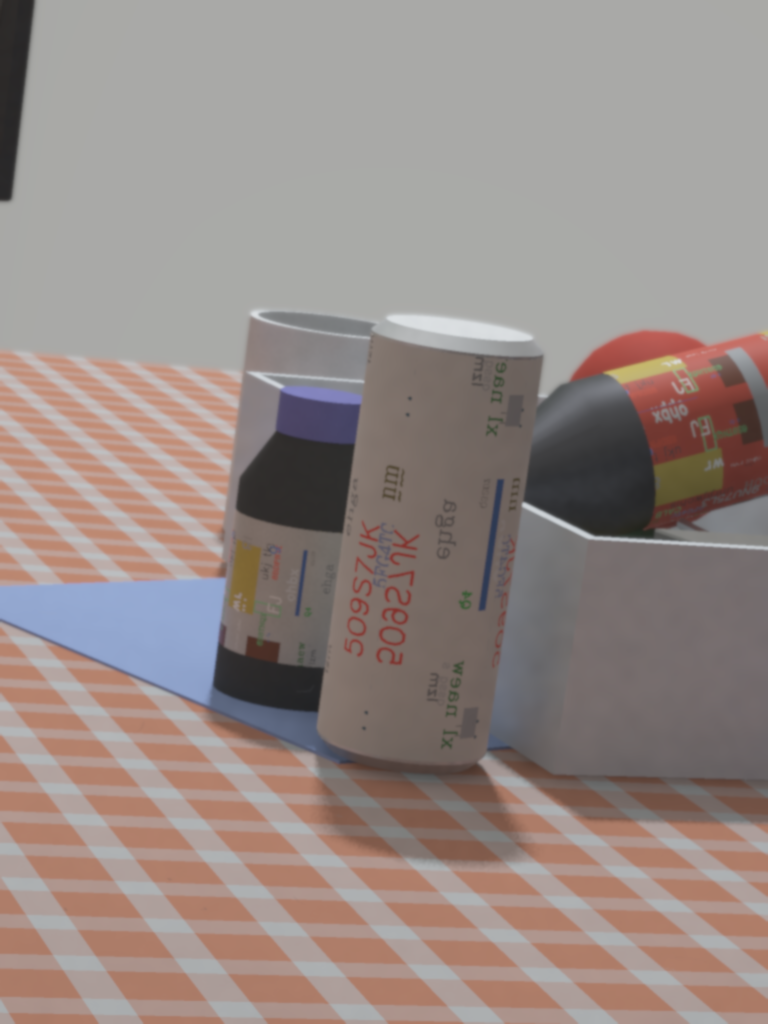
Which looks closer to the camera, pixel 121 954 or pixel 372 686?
pixel 121 954

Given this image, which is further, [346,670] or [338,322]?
[338,322]

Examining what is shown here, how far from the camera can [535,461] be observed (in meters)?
1.11

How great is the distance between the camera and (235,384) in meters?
1.77

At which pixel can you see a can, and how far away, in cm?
[429, 543], 96.4 cm

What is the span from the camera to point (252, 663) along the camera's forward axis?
1039mm

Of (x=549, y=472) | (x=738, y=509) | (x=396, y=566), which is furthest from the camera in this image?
(x=738, y=509)

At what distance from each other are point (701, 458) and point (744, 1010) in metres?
0.35

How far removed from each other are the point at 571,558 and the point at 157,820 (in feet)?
0.57

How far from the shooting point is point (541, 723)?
39.85 inches

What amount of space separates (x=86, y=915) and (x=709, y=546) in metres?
0.28

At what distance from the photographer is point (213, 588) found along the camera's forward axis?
1.21 m

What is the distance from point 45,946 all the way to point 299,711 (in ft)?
0.90

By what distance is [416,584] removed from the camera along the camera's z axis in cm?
96.6

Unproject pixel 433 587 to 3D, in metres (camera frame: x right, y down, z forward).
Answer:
(0.015, 0.023, 0.966)

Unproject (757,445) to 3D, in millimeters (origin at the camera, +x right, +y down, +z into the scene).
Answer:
(130, -23, 1126)

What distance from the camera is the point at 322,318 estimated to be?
136.5cm

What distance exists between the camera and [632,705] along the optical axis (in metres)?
1.01
